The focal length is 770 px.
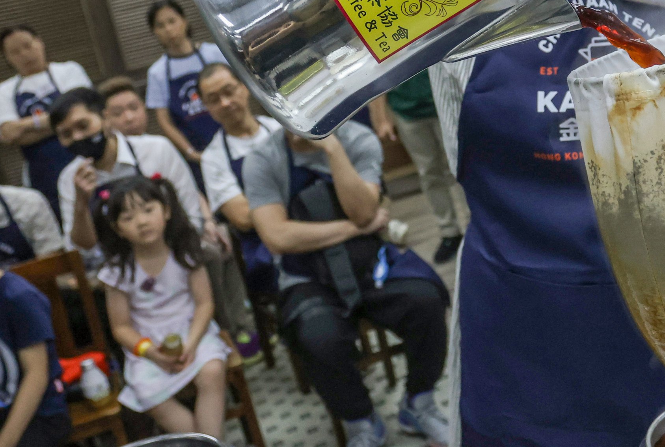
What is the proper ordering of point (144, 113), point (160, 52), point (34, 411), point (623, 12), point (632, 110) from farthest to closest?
1. point (160, 52)
2. point (144, 113)
3. point (34, 411)
4. point (623, 12)
5. point (632, 110)

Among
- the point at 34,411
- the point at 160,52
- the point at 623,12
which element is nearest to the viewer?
the point at 623,12

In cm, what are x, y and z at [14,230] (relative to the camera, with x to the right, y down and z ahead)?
(-145, 1, 404)

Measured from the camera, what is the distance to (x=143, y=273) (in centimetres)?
331

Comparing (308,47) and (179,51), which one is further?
(179,51)

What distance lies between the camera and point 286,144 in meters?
3.33

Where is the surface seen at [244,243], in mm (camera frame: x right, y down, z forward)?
(-382, 79, 3761)

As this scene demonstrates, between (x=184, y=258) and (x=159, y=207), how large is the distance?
0.23 meters

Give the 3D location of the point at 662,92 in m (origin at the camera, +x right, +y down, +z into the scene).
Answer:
(0.27, -0.10, 0.58)

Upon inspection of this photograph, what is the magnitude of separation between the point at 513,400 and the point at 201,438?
1.37 feet

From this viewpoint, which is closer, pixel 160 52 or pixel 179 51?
pixel 179 51

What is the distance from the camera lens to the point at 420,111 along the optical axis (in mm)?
4584

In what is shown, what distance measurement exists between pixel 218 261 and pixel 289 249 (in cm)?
88

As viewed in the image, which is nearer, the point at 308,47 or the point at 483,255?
the point at 308,47

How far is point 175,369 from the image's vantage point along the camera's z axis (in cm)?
319

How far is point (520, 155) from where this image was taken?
1014mm

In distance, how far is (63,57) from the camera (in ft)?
24.4

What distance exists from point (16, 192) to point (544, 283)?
3.55 metres

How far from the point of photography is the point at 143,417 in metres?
3.20

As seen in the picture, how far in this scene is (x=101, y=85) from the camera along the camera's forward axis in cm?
602

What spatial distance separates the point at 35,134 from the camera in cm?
469

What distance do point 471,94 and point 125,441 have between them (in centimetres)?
252

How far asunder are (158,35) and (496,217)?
408 centimetres
